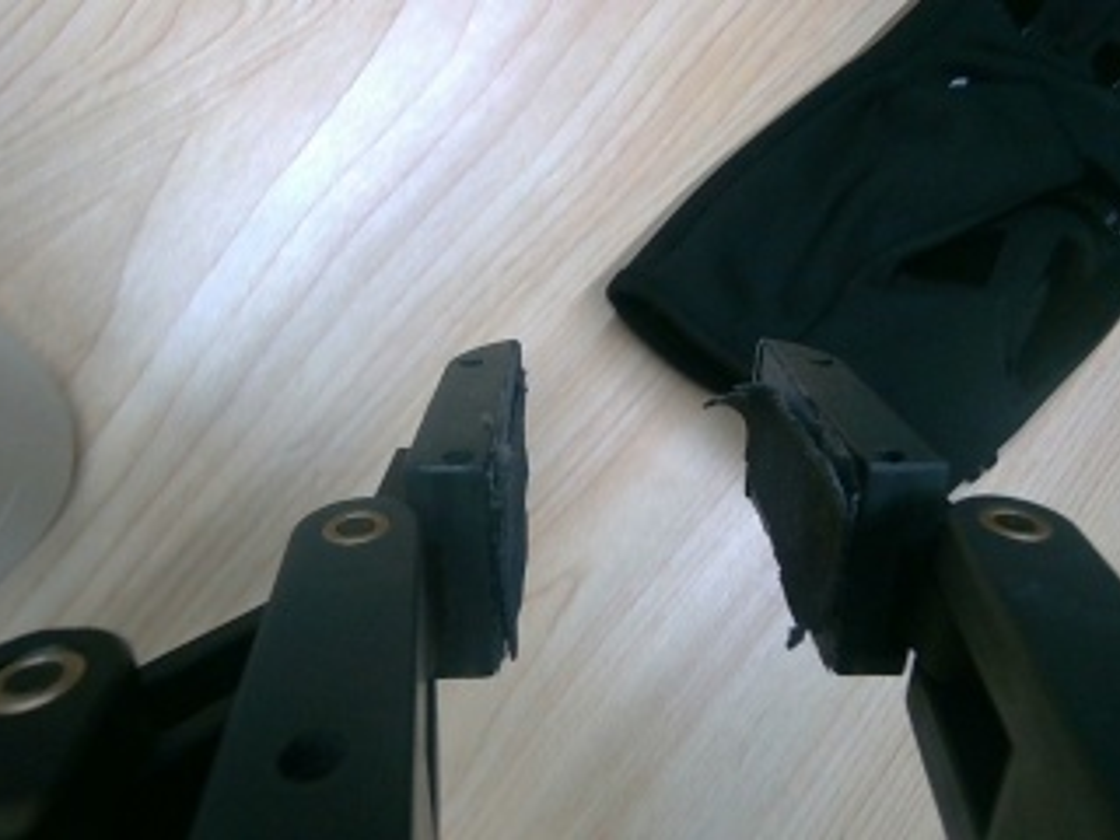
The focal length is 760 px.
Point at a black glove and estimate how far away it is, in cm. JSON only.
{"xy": [936, 229], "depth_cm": 18.8}
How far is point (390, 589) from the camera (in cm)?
6.7
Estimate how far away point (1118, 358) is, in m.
0.207
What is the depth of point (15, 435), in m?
0.136
